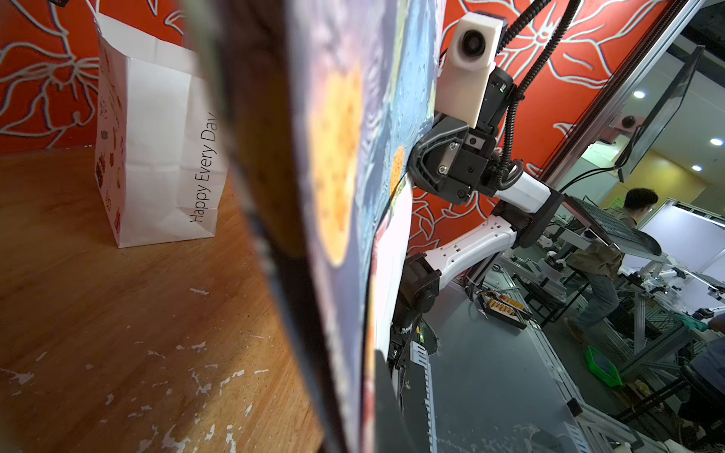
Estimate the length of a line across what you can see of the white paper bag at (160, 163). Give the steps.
Actual span ≈ 33.2 cm
Endpoints: (160, 242), (162, 41)
Span in pixels = √((162 − 160)² + (242 − 41)²) = 201 px
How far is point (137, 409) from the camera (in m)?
0.267
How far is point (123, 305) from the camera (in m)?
0.337
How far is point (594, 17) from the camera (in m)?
0.562
